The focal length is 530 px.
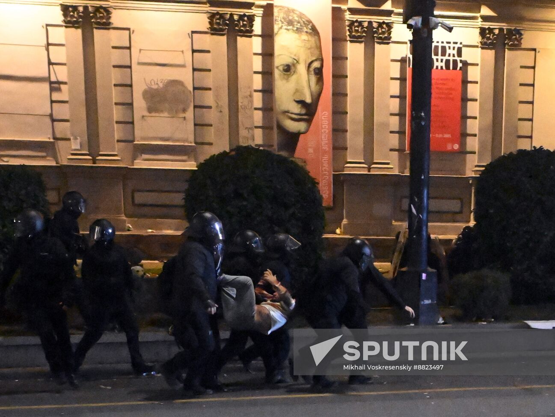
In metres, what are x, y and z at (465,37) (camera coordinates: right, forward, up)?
(4.64, 12.98, 4.19)

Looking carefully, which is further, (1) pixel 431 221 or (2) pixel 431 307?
(1) pixel 431 221

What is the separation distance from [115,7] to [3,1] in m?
2.34

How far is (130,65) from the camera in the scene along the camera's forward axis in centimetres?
1185

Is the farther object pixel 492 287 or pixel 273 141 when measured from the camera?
pixel 273 141

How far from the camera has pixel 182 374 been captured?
5.44 metres

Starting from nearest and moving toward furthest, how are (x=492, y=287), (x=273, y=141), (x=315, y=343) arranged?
(x=315, y=343) < (x=492, y=287) < (x=273, y=141)

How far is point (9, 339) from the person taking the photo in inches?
238

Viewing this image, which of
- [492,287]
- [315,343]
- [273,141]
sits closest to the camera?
[315,343]

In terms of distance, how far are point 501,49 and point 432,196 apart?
4.05 metres

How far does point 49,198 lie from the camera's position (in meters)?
11.6

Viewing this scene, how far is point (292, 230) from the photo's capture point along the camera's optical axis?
270 inches

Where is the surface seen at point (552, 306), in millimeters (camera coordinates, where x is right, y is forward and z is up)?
(4208, 8075, -1492)

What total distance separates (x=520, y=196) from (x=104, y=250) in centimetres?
598

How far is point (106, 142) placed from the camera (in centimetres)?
1183

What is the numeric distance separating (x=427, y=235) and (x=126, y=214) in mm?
7108

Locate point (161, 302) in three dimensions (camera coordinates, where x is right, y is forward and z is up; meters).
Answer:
(-1.20, 5.41, -0.97)

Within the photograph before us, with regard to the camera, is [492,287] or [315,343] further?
[492,287]

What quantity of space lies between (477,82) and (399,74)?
6.69 feet

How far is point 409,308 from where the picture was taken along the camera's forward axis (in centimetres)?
568

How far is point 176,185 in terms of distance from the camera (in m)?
12.0

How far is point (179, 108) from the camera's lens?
12.1m

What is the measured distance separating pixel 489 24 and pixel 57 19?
33.2 feet
